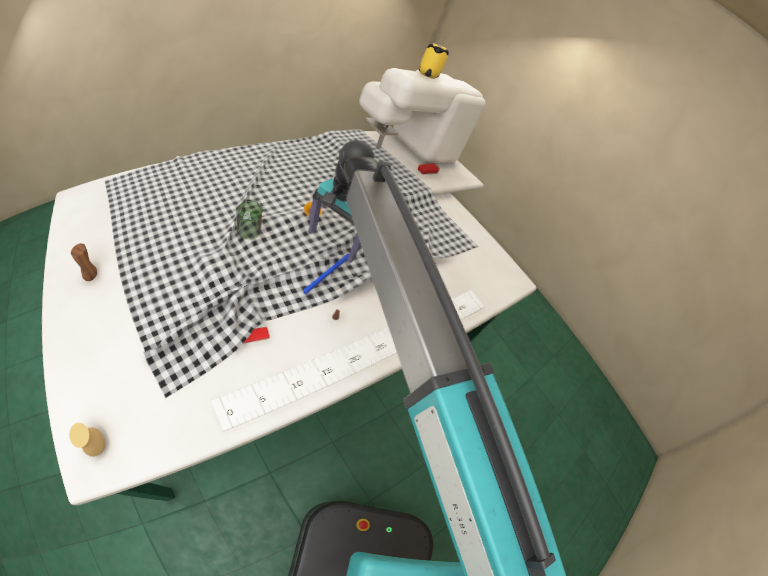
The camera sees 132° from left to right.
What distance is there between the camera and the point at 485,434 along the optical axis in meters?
0.346

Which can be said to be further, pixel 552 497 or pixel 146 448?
pixel 552 497

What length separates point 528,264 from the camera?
254.0 centimetres

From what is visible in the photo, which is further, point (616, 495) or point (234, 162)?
point (616, 495)

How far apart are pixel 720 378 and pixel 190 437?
2829 millimetres

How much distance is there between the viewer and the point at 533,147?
2.173 meters

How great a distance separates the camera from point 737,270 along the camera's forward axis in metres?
1.186

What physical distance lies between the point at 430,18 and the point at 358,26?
73.0cm

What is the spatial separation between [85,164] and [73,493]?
2.341 meters

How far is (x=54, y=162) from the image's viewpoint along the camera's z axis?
1.394 metres

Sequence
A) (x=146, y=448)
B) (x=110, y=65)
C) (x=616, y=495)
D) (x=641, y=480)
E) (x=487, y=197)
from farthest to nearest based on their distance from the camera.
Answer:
(x=487, y=197)
(x=641, y=480)
(x=616, y=495)
(x=110, y=65)
(x=146, y=448)

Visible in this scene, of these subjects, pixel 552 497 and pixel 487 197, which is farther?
pixel 487 197

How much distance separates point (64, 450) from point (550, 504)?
211.5cm

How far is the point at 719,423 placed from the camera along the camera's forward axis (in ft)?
4.454

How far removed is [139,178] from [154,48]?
1268 mm

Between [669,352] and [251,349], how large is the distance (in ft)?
8.262

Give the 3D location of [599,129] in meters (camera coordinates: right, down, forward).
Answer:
(1.438, -1.058, 1.715)

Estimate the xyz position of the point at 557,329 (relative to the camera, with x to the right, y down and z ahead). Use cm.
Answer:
(133.5, 31.9, 230.5)

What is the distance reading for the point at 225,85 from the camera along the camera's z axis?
6.255 ft

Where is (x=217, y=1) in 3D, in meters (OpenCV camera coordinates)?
(-1.057, -1.819, 1.357)

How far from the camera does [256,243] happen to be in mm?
983

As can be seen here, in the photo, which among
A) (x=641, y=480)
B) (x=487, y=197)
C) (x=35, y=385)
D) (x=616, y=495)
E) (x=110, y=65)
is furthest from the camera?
(x=487, y=197)

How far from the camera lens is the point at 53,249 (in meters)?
0.703
